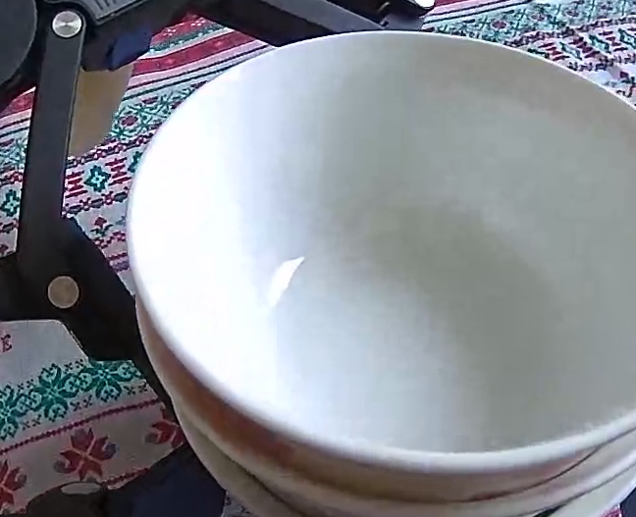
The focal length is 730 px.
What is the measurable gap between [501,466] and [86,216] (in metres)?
0.212

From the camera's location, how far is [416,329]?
0.463 ft

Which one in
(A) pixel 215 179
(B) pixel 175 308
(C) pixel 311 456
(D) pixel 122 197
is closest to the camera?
(C) pixel 311 456

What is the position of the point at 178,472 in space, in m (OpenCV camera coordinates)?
(-0.024, 0.035, 0.116)

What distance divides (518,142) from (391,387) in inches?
2.24

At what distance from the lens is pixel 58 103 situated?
156mm

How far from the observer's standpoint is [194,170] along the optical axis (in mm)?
130

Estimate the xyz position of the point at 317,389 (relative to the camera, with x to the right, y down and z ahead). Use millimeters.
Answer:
(0, 24, 133)

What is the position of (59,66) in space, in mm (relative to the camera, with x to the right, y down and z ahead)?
(-61, -44, 158)

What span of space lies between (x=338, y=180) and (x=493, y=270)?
0.037 meters

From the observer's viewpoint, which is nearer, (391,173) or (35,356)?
(391,173)

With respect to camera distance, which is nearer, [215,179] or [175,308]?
[175,308]

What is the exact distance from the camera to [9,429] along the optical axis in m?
0.202

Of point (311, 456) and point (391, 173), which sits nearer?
point (311, 456)

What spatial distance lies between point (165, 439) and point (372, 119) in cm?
10.7

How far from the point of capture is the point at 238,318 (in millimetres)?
134

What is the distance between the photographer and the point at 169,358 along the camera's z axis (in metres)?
0.102

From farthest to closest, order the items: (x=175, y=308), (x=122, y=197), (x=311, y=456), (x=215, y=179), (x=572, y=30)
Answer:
1. (x=572, y=30)
2. (x=122, y=197)
3. (x=215, y=179)
4. (x=175, y=308)
5. (x=311, y=456)

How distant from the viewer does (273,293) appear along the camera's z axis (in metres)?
0.142

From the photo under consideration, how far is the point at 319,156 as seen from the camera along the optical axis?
0.484 feet

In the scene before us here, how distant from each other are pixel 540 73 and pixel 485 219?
0.108ft

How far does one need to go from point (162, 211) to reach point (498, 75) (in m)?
0.075

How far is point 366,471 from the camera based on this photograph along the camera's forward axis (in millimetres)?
86
